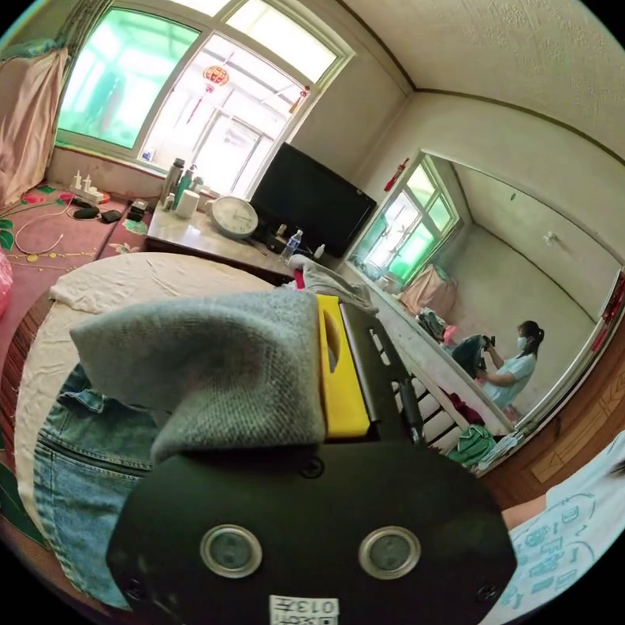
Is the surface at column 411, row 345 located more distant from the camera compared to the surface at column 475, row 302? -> no
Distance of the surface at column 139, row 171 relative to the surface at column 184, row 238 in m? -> 0.73
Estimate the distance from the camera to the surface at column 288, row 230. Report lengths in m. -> 1.59
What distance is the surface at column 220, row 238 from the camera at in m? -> 1.19
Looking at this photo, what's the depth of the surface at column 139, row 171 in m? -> 0.98
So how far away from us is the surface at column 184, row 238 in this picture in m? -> 0.95
